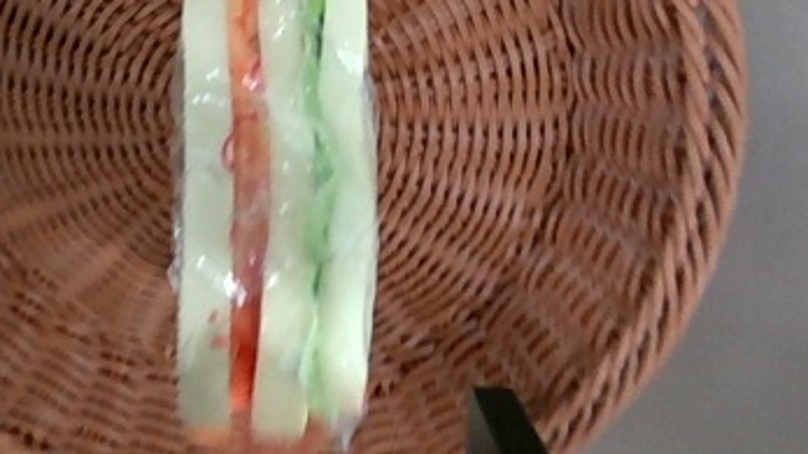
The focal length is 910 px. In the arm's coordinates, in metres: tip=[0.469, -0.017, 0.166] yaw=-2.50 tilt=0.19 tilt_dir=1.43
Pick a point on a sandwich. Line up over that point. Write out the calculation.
Sandwich: pixel (275, 157)
Spot straight below the gripper: (256, 261)
Gap right in the picture ≈ 0.003 m
Gap up in the picture ≈ 0.020 m
Picture right, in the arm's axes = (cos(yaw), sin(yaw)) = (cos(-2.50), sin(-2.50)) = (-0.801, -0.598)
Picture up, in the arm's axes = (-sin(yaw), cos(yaw)) = (0.598, -0.801)
Move = gap right × picture right + gap up × picture up = 0.003 × (-0.801, -0.598) + 0.020 × (0.598, -0.801) = (0.010, -0.018) m
New position = tip + move = (0.469, -0.017) + (0.010, -0.018) = (0.479, -0.035) m
Distance to move = √(0.010² + (-0.018)²) = 0.021 m
Lined up already (within 0.02 m)? 0.021 ≥ 0.02, so no
